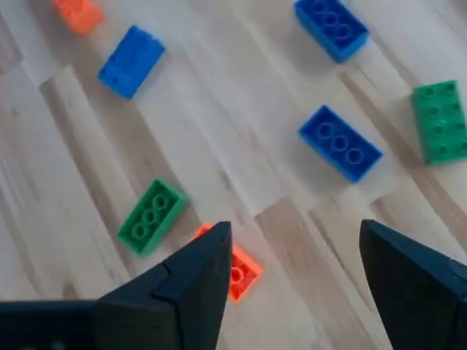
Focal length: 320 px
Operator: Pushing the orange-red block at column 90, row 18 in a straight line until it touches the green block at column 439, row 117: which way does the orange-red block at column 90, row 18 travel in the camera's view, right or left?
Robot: Right.
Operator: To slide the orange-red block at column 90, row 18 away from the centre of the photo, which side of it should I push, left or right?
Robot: Right.
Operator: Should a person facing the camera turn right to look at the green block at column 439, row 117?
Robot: No.
